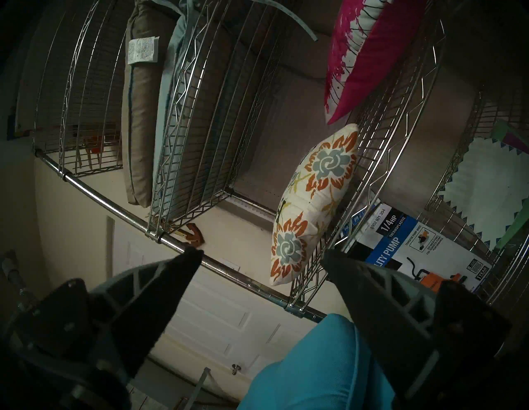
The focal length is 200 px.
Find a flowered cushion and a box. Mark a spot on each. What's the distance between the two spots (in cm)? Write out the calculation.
Flowered cushion: at (316, 188), depth ≈ 35.8 cm
Box: at (393, 241), depth ≈ 35.7 cm
Gap across the image ≈ 17.9 cm
Depth gap = 35.8 - 35.7 = 0.1 cm
Distance = sqrt(gap across the image^2 + depth gap^2) = sqrt(17.9^2 + 0.1^2) = 17.9 cm
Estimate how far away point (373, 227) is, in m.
0.36
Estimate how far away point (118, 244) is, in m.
1.27
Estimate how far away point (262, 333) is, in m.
1.17
